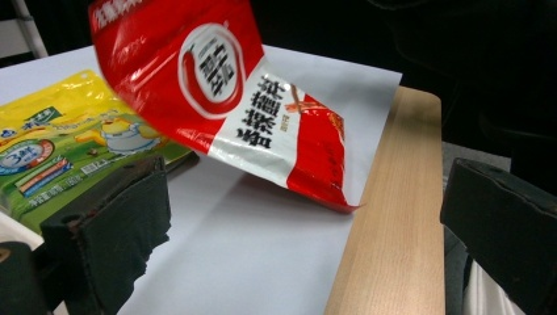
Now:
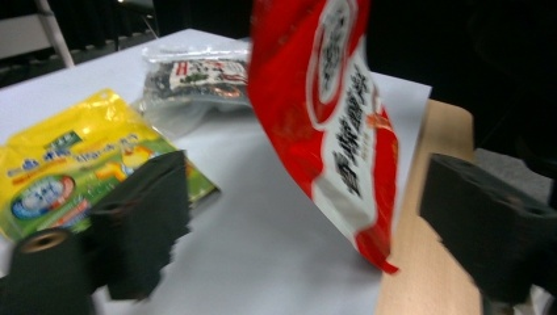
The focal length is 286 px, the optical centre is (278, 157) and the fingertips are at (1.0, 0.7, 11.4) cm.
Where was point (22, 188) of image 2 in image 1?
[1, 151]
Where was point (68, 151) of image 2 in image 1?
[48, 123]
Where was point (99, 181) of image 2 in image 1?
[78, 144]
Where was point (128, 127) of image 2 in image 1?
[108, 104]
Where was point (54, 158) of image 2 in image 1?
[33, 127]
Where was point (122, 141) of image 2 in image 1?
[103, 114]
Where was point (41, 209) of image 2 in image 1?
[19, 167]
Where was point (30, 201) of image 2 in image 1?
[9, 161]
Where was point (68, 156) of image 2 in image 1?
[48, 126]
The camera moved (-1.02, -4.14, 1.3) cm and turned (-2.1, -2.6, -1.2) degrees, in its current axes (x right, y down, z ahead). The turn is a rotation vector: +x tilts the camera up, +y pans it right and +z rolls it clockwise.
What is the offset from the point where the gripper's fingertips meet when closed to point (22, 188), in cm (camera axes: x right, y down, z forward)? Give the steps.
Match in image 1: (1, 151)
Lens distortion: small
With the camera's turn undone = (1, 151) rotated by (2.1, 2.6, 1.2) degrees = (25, 136)
Parallax in y = 136 - 188 = -52 px
Pixels from centre = 136 - 157 = -21 px
Depth = (focal length * move down - pixels from centre * move ahead) / parallax = (286 * (-4.14) - (-21) * 1.3) / (-52) = (-1184.04 - (-27.3)) / (-52) = -1156.74 / (-52) = 22.2 cm
Right of the camera ~ -20.1 cm
Down from the camera ~ 2.4 cm
From the fingertips = (right, down, depth) - fingertips = (-20.1, 2.4, 22.2) - (1.0, 0.7, 11.4) = (-21.1, 1.7, 10.8) cm
Would the fingertips close on that exact spot? no
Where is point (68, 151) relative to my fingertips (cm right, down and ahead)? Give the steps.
Match in image 1: (48, 123)
Lens distortion: small
With the camera's turn undone = (48, 123) rotated by (2.1, 2.6, 1.2) degrees = (68, 109)
Parallax in y = 109 - 151 = -42 px
Pixels from centre = 109 - 157 = -48 px
Depth = (focal length * move down - pixels from centre * move ahead) / parallax = (286 * (-4.14) - (-48) * 1.3) / (-42) = (-1184.04 - (-62.4)) / (-42) = -1121.64 / (-42) = 26.7 cm
Right of the camera ~ -19.8 cm
Down from the camera ~ -0.6 cm
From the fingertips = (right, down, depth) - fingertips = (-19.8, -0.6, 26.7) - (1.0, 0.7, 11.4) = (-20.8, -1.3, 15.3) cm
Would the fingertips close on that exact spot? no
